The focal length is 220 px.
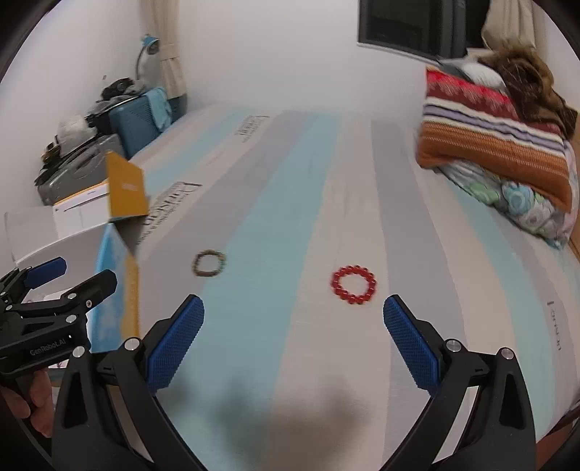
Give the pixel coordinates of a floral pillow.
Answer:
(525, 206)

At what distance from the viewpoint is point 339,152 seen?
2.399 ft

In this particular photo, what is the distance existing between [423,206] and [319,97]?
783 millimetres

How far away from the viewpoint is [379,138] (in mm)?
835

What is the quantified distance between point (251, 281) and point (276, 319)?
8.0 cm

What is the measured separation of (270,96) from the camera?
1004 millimetres

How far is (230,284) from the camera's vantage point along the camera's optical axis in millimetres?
344

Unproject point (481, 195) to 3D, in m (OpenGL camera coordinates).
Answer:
(0.667, 0.147, -0.587)

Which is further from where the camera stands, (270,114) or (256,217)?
(270,114)

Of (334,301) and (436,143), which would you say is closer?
(334,301)

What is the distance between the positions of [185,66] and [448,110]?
1.340 metres

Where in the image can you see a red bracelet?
(354, 284)

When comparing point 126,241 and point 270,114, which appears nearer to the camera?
point 126,241

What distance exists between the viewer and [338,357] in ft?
0.863

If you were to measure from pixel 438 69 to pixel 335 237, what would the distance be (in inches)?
33.85

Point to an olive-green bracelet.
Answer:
[209, 263]

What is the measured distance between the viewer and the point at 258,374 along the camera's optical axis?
0.244 m

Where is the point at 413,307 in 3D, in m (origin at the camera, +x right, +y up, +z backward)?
(0.191, -0.117, -0.315)

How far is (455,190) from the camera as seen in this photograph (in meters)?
0.624

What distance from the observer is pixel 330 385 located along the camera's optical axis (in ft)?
0.769
